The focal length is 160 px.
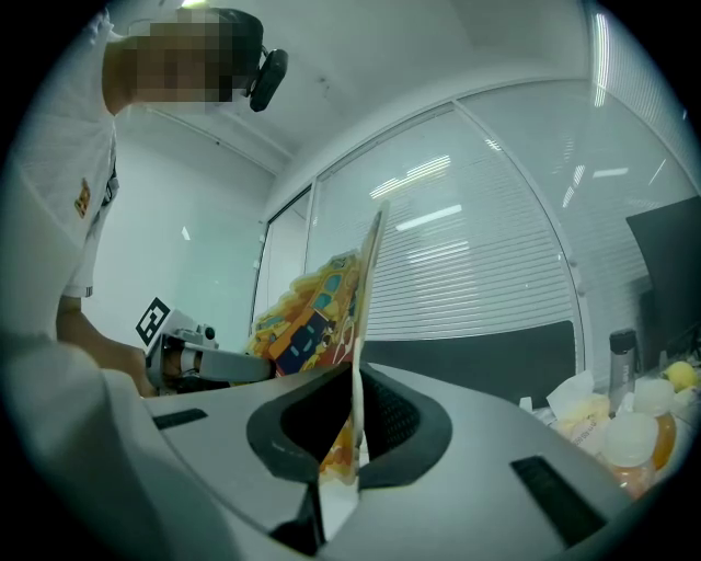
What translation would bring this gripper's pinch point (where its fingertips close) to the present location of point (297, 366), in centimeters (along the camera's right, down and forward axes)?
(-4.7, 3.1, 4.0)

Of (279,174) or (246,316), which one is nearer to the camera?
(246,316)

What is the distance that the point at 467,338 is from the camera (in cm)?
42.5

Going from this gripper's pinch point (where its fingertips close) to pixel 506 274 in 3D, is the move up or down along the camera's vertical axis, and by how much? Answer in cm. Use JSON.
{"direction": "up", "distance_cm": 7.2}

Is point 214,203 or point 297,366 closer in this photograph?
point 297,366

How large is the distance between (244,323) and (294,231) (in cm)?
109.5

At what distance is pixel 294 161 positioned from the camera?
2004 millimetres

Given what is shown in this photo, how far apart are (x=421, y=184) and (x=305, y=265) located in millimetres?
853

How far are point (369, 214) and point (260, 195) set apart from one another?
1.978 m

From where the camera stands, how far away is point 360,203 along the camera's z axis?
3.086 feet

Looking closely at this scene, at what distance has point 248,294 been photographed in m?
1.594

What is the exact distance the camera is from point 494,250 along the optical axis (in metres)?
0.461

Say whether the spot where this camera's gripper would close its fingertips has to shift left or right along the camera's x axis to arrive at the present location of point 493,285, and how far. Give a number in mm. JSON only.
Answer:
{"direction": "right", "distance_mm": 466}

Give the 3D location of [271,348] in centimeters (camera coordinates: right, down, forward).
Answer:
(-8.9, 7.5, 16.2)

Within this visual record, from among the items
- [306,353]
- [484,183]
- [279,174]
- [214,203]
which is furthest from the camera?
[279,174]

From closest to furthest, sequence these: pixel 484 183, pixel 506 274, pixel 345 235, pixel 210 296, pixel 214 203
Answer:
pixel 506 274, pixel 484 183, pixel 345 235, pixel 210 296, pixel 214 203

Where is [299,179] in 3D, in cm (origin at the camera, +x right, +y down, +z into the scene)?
(-58.7, -112.1, 161.7)

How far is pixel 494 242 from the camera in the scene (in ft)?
1.529

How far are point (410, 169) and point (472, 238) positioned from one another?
53.8 centimetres

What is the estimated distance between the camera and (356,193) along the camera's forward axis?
99.5cm

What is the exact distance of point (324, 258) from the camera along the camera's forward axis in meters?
1.001

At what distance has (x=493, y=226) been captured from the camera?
1.562 feet

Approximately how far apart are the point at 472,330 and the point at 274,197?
2428 mm

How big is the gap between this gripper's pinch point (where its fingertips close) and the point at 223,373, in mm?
112

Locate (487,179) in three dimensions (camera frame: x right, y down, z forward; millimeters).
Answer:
(565, -423, 510)

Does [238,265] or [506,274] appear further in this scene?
[238,265]

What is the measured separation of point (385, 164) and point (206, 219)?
6.258ft
